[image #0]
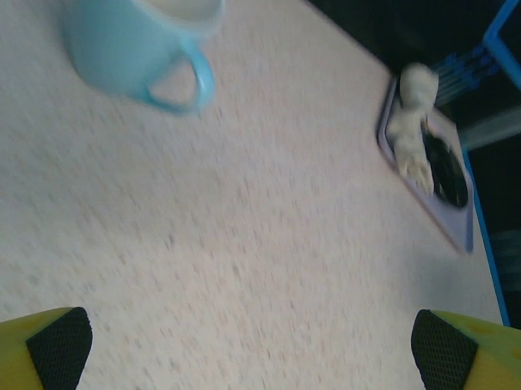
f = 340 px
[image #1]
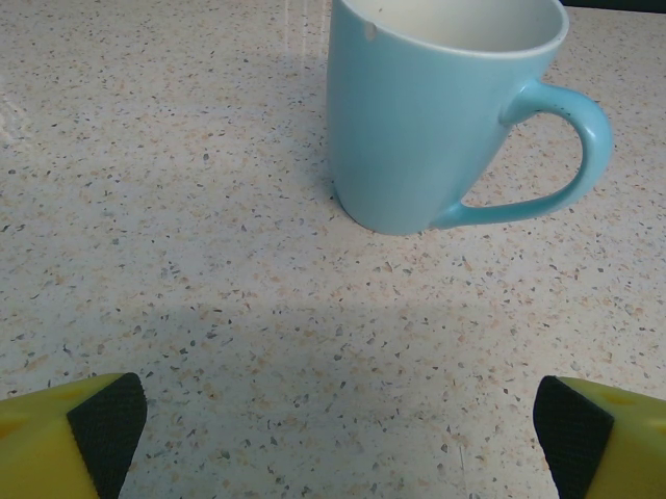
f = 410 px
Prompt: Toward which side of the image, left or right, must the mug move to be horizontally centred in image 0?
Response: right

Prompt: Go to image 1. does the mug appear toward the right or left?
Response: right

